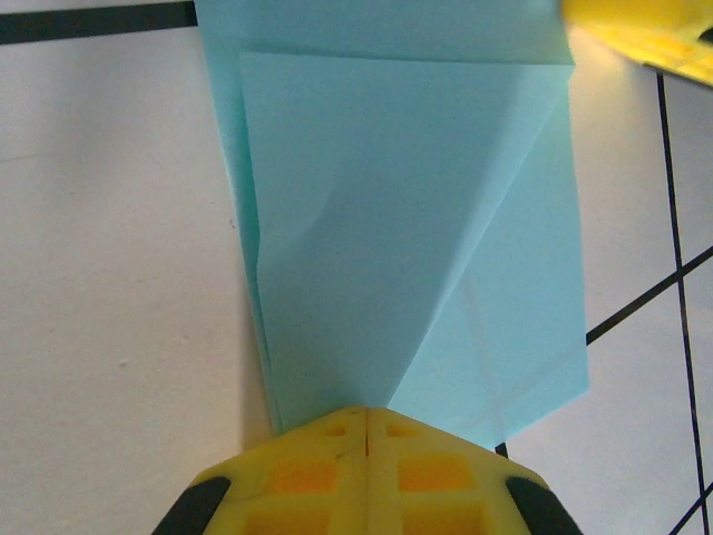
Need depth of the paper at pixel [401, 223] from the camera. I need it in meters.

About 0.097 m from the camera.

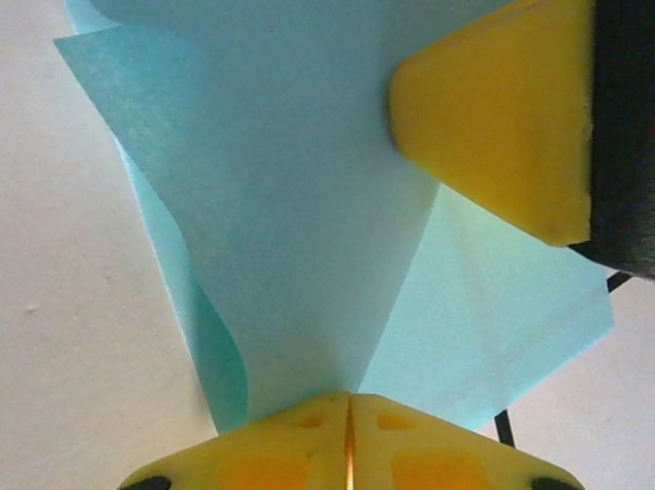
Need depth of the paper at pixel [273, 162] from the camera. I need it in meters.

About 0.089 m from the camera.

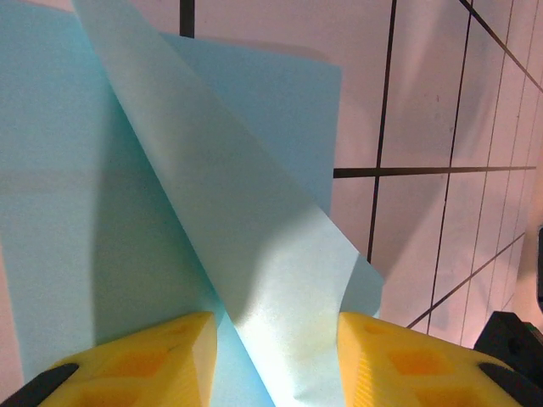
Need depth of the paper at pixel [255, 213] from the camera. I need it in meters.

About 0.083 m from the camera.

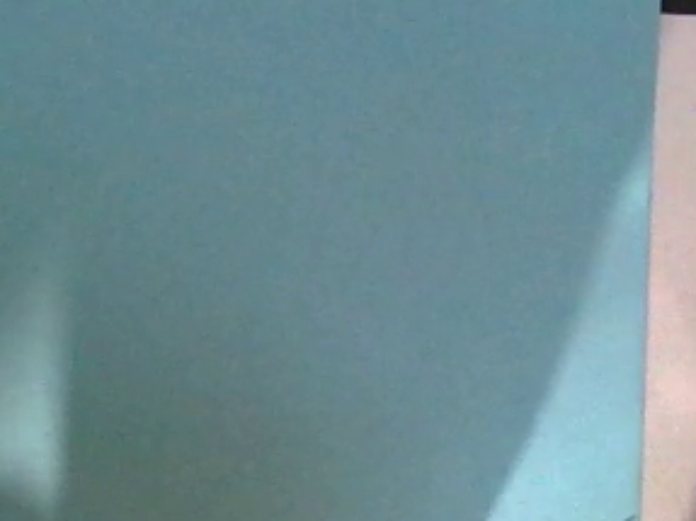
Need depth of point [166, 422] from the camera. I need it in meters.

About 0.075 m from the camera.

